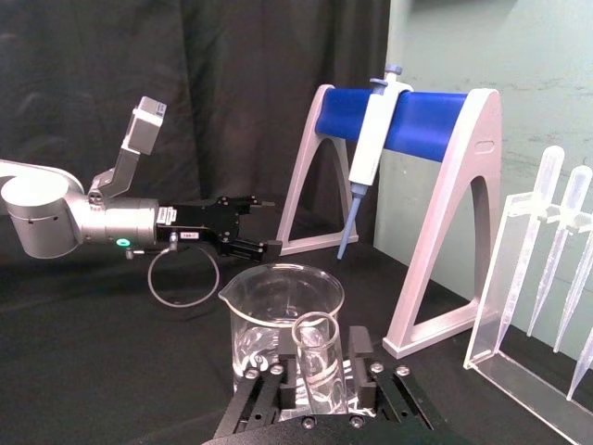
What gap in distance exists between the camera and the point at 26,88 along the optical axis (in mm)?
669

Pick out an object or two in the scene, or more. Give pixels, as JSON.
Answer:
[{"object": "beaker", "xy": [280, 305]}, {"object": "tube", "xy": [319, 360]}]

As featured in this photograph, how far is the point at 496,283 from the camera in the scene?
34.4 centimetres

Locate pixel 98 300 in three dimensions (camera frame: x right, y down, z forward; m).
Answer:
(-0.258, 0.102, 0.474)

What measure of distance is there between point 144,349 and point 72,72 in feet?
1.896

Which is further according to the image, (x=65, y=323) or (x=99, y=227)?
(x=65, y=323)

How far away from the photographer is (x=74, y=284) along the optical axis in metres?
0.508

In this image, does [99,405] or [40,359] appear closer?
[99,405]

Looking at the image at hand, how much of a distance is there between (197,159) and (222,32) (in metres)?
0.283

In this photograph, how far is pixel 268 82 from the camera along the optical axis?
862 mm

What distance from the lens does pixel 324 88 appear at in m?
0.559

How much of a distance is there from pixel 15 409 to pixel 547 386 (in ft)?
1.622

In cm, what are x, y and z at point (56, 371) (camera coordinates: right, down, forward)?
(-23.9, 14.8, 36.0)

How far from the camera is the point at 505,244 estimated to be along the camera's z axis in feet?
1.073

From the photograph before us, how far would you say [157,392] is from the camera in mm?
342

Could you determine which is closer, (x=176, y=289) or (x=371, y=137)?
(x=371, y=137)

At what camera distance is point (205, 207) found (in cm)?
46.1

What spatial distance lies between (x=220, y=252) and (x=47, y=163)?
52.6 cm
